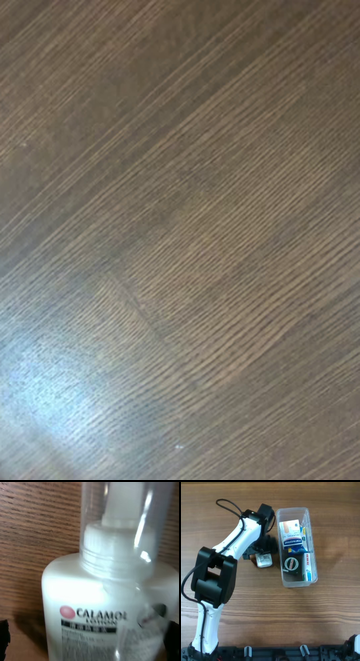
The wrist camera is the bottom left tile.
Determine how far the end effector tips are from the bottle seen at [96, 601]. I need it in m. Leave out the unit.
0.038
